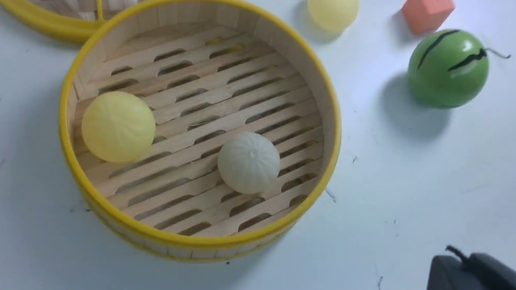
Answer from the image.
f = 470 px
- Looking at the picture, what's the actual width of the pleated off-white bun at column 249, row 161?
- 5.1cm.
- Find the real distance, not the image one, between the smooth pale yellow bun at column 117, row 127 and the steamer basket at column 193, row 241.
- 10.5cm.
